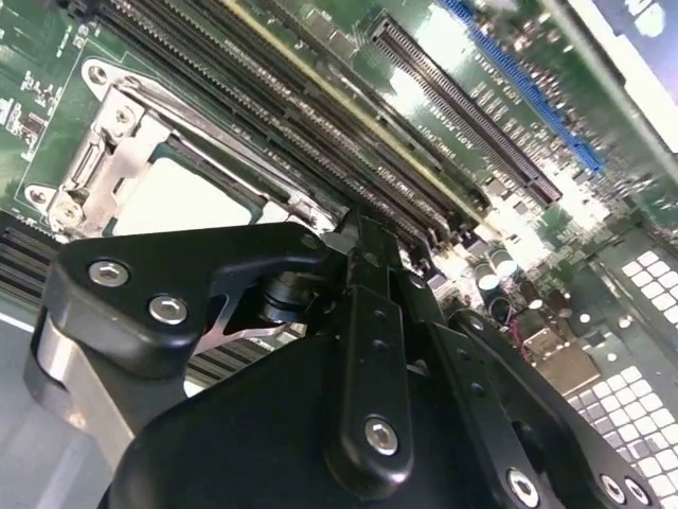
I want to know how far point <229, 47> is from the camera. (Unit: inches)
5.0in
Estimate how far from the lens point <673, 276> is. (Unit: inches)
5.9in
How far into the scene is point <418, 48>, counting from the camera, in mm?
128mm
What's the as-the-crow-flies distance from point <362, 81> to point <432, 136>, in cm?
3.1cm
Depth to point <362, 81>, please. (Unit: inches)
5.3in
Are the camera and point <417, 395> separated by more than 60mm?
yes
